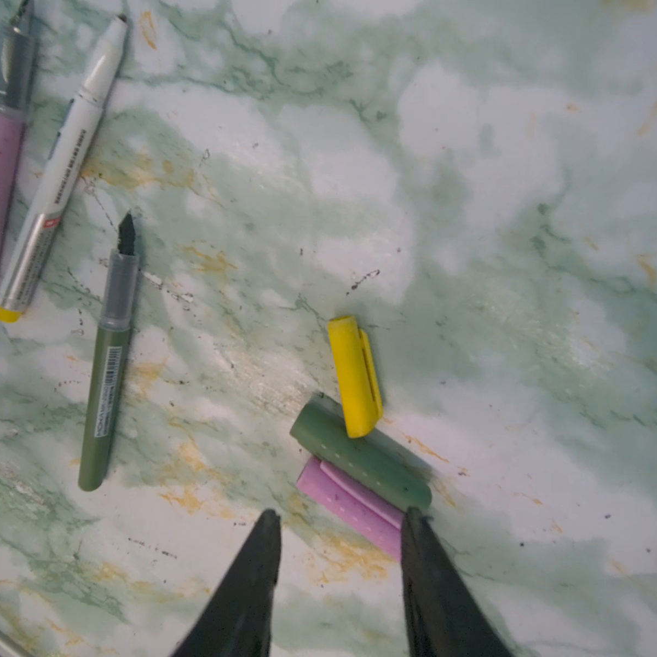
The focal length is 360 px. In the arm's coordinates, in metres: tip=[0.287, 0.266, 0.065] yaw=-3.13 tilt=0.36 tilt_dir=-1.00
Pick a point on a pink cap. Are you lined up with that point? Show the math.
Pink cap: at (352, 501)
Where the gripper would land: (357, 442)
Error right in the image ≈ -0.001 m
Error up in the image ≈ -0.022 m
Image right, in the arm's axes = (cos(yaw), sin(yaw)) = (cos(-3.13), sin(-3.13)) = (-1.000, -0.012)
Image up, in the arm's axes = (-sin(yaw), cos(yaw)) = (0.012, -1.000)
Move = error right × image right + error up × image up = -0.001 × (-1.000, -0.012) + (-0.022) × (0.012, -1.000) = (0.001, 0.022) m
Goal = tip + move = (0.287, 0.266) + (0.001, 0.022) = (0.288, 0.288) m
Distance to move = √(0.001² + 0.022²) = 0.022 m
Lined up (within 0.02 m)? 0.022 ≥ 0.02, so no
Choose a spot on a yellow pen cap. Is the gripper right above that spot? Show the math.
Yellow pen cap: at (355, 376)
Where the gripper would land: (357, 442)
Error right in the image ≈ -0.001 m
Error up in the image ≈ 0.025 m
Image right, in the arm's axes = (cos(yaw), sin(yaw)) = (cos(-3.13), sin(-3.13)) = (-1.000, -0.012)
Image up, in the arm's axes = (-sin(yaw), cos(yaw)) = (0.012, -1.000)
Move = error right × image right + error up × image up = -0.001 × (-1.000, -0.012) + 0.025 × (0.012, -1.000) = (0.001, -0.025) m
Goal = tip + move = (0.287, 0.266) + (0.001, -0.025) = (0.288, 0.241) m
Distance to move = √(0.001² + (-0.025)²) = 0.025 m
Lined up (within 0.02 m)? 0.025 ≥ 0.02, so no
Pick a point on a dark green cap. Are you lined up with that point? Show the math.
Dark green cap: at (358, 460)
Where the gripper would land: (357, 442)
Error right in the image ≈ 0.001 m
Error up in the image ≈ -0.006 m
Image right, in the arm's axes = (cos(yaw), sin(yaw)) = (cos(-3.13), sin(-3.13)) = (-1.000, -0.012)
Image up, in the arm's axes = (-sin(yaw), cos(yaw)) = (0.012, -1.000)
Move = error right × image right + error up × image up = 0.001 × (-1.000, -0.012) + (-0.006) × (0.012, -1.000) = (-0.001, 0.006) m
Goal = tip + move = (0.287, 0.266) + (-0.001, 0.006) = (0.286, 0.272) m
Distance to move = √((-0.001)² + 0.006²) = 0.006 m
Lined up (within 0.02 m)? 0.006 < 0.02, so yes
